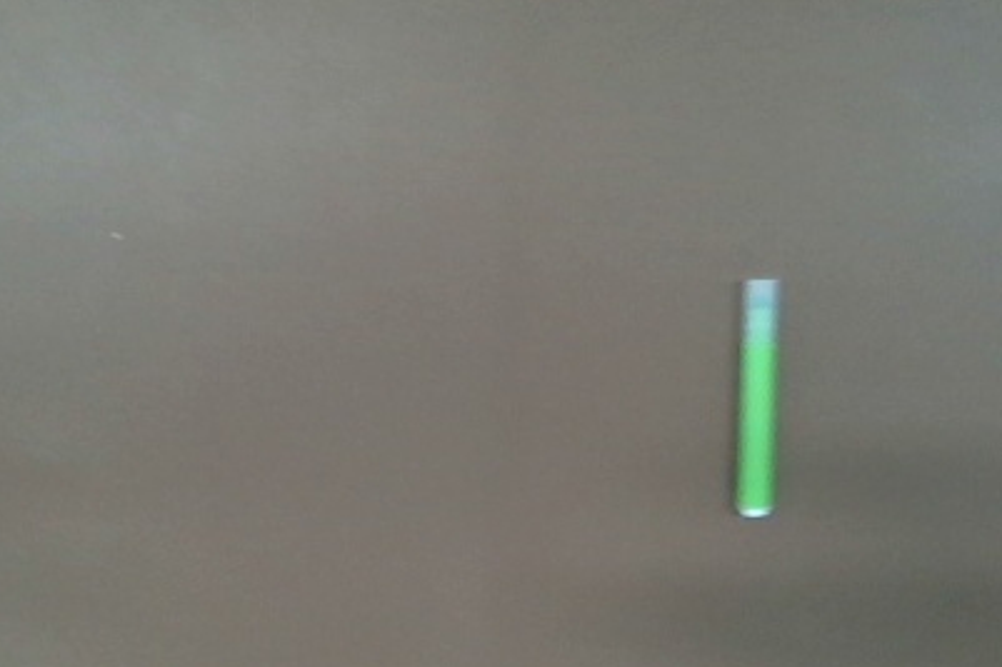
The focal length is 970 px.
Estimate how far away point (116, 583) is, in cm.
61.1
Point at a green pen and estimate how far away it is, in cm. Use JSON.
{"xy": [760, 296], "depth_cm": 52.3}
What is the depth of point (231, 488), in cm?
58.8
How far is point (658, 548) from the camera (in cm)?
56.2
